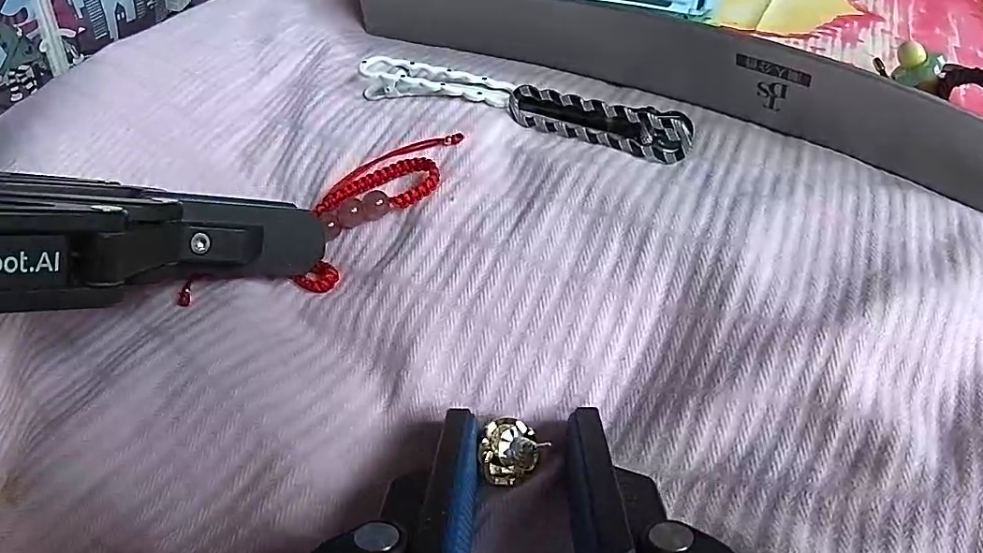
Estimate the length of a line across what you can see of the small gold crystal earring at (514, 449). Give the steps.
Real span ≈ 1.3 cm
Edge pixels: (514, 417), (514, 487)
Span in pixels = 487 - 417 = 70 px
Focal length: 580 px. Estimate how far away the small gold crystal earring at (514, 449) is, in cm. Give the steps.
Depth = focal length × real span / span in pixels = 580 × 1.3 / 70 = 10.8 cm
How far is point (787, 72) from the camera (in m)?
0.146
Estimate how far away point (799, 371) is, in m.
0.103
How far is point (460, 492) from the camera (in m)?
0.086
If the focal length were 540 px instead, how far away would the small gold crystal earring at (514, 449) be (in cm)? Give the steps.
Depth = focal length × real span / span in pixels = 540 × 1.3 / 70 = 10.0 cm
